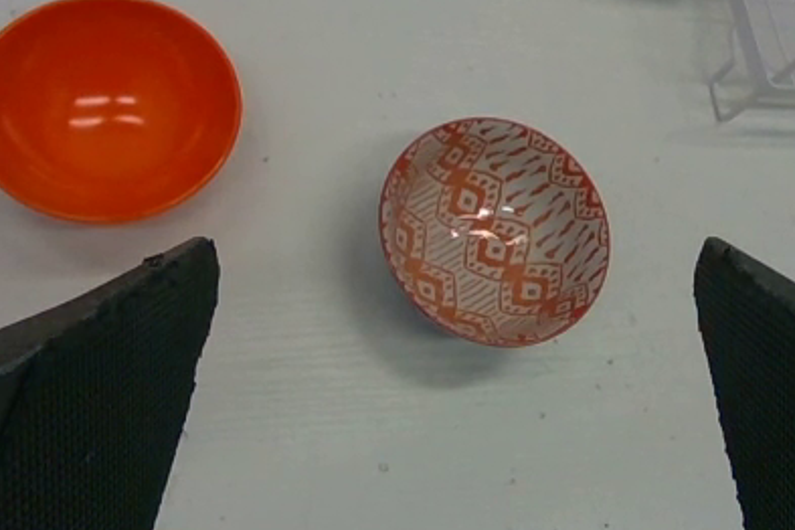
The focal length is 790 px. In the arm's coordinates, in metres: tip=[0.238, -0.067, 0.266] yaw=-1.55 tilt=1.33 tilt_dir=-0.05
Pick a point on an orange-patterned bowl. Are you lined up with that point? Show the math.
Orange-patterned bowl: pixel (492, 221)
Where the gripper would land if lowered straight down: (302, 456)
Gap right in the picture ≈ 0.088 m
Gap up in the picture ≈ 0.123 m
Picture right, in the arm's axes = (cos(yaw), sin(yaw)) = (cos(-1.55), sin(-1.55)) = (0.021, -1.000)
Picture up, in the arm's axes = (-sin(yaw), cos(yaw)) = (1.000, 0.021)
Move = gap right * picture right + gap up * picture up = 0.088 * (0.021, -1.000) + 0.123 * (1.000, 0.021) = (0.125, -0.085) m
Goal = tip + move = (0.238, -0.067) + (0.125, -0.085) = (0.363, -0.152) m
Length of the move = sqrt(0.125^2 + (-0.085)^2) = 0.151 m
Lined up (within 0.02 m)? 0.151 >= 0.02, so no
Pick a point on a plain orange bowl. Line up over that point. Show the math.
Plain orange bowl: pixel (102, 100)
Where the gripper would land if lowered straight down: (302, 456)
Gap right in the picture ≈ -0.114 m
Gap up in the picture ≈ 0.151 m
Picture right, in the arm's axes = (cos(yaw), sin(yaw)) = (cos(-1.55), sin(-1.55)) = (0.021, -1.000)
Picture up, in the arm's axes = (-sin(yaw), cos(yaw)) = (1.000, 0.021)
Move = gap right * picture right + gap up * picture up = -0.114 * (0.021, -1.000) + 0.151 * (1.000, 0.021) = (0.149, 0.117) m
Goal = tip + move = (0.238, -0.067) + (0.149, 0.117) = (0.387, 0.050) m
Length of the move = sqrt(0.149^2 + 0.117^2) = 0.189 m
Lined up already (within 0.02 m)? 0.189 >= 0.02, so no
